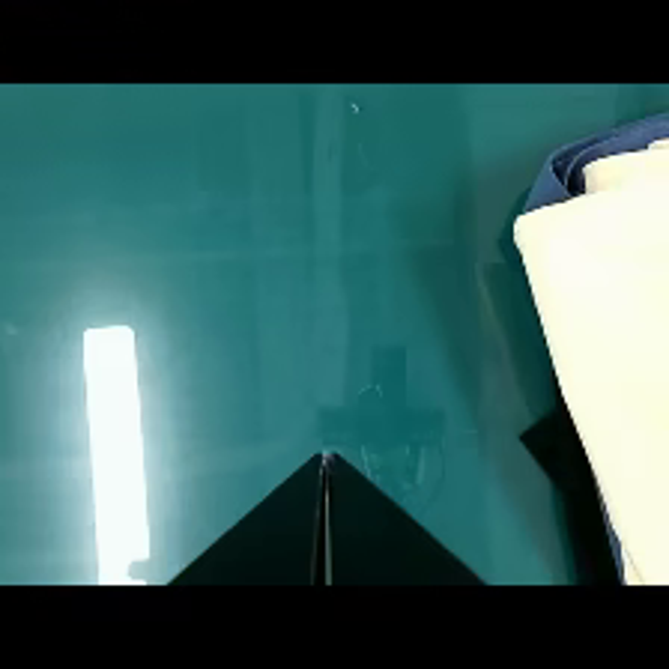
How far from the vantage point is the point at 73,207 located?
41.9 cm

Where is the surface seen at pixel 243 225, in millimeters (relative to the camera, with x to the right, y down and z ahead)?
(-28, -88, 411)

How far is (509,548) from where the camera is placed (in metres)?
0.397

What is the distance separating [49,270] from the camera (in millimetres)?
419

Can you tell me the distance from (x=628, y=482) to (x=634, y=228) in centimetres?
12.0

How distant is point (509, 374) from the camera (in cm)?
39.9

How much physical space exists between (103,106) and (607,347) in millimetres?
318

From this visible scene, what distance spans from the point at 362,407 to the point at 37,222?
22.8cm

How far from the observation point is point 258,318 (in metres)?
0.410

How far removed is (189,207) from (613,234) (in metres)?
0.234

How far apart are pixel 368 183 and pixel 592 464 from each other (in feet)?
0.655

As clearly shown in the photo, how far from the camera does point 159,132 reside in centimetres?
41.6

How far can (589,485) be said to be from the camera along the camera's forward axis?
39.4 cm

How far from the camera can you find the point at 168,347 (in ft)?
1.357

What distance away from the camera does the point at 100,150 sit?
0.418m

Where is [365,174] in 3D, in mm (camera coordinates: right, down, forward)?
(45, -117, 406)

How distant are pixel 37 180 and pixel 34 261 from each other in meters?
0.049

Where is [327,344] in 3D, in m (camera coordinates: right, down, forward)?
(0.022, -0.016, 0.407)
